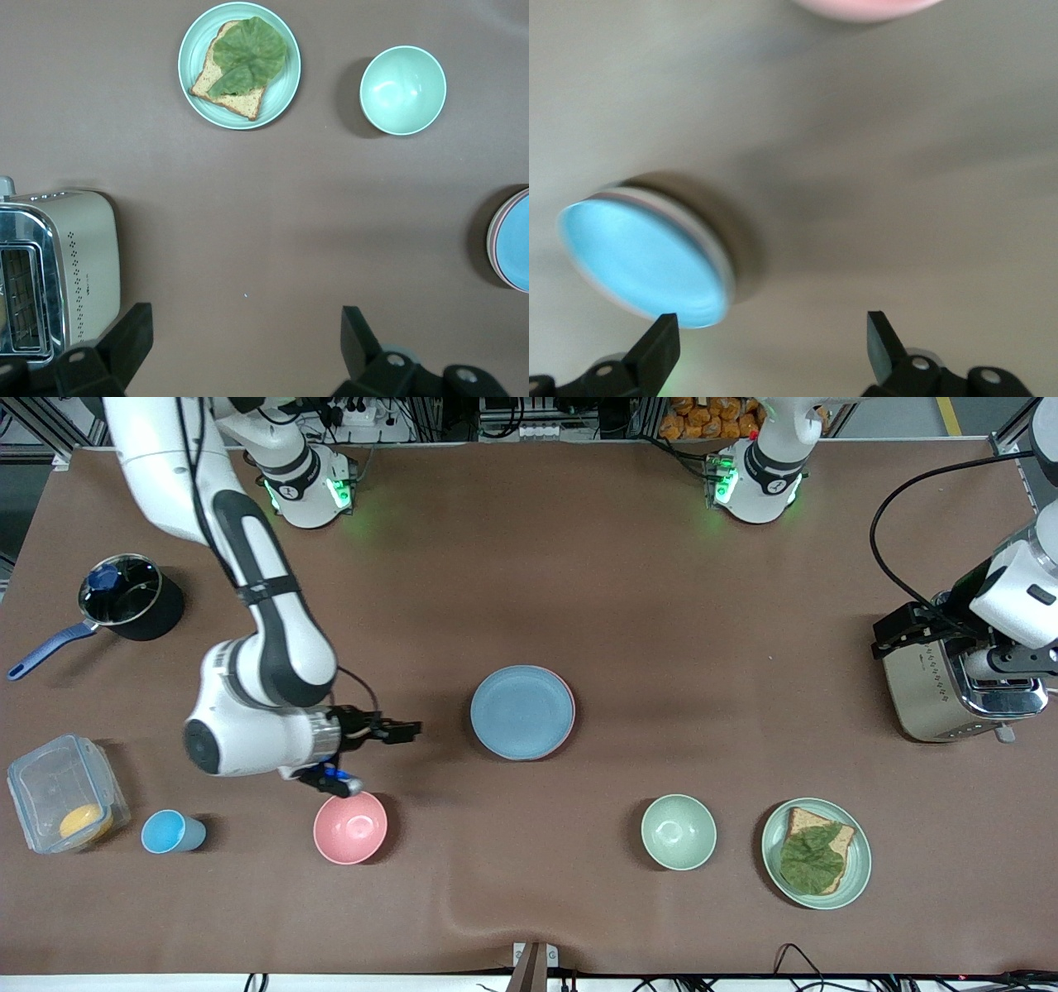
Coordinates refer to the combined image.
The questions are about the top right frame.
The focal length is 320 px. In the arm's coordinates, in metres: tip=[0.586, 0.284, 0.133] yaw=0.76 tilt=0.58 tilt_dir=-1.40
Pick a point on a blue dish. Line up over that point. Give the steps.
Blue dish: at (640, 260)
Where the gripper would land: (836, 181)
Gap right in the picture: about -0.216 m
Gap up in the picture: about -0.123 m
Picture right, in the arm's axes = (cos(yaw), sin(yaw)) = (cos(0.76), sin(0.76)) = (0.725, 0.689)
Picture up, in the arm's axes = (-sin(yaw), cos(yaw)) = (-0.689, 0.725)
Move = gap right * picture right + gap up * picture up = -0.216 * (0.725, 0.689) + (-0.123) * (-0.689, 0.725) = (-0.072, -0.238) m
New position = tip + move = (0.586, 0.284) + (-0.072, -0.238) = (0.514, 0.046) m
Length of the move = sqrt((-0.072)^2 + (-0.238)^2) = 0.249 m
Lined up to begin with (within 0.02 m)? 0.249 >= 0.02, so no
